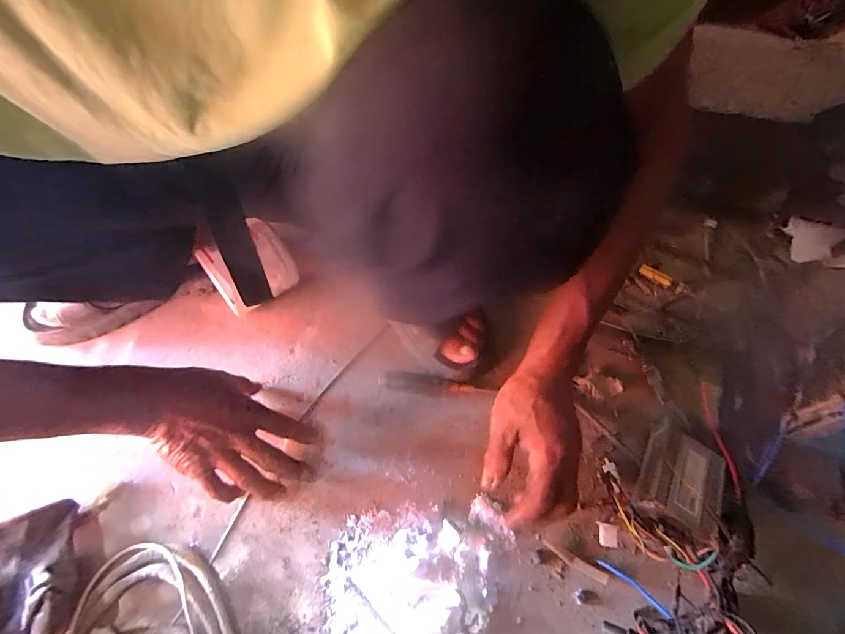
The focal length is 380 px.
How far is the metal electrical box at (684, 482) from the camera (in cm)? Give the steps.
Endpoints: (642, 459), (722, 505)
Actual size ≈ 9.7 cm
Size in pixels = sqrt((722 - 642)^2 + (505 - 459)^2) = 92 px
Distance = focal length * actual size / size in pixels = 380 * 9.7 / 92 = 40.1 cm
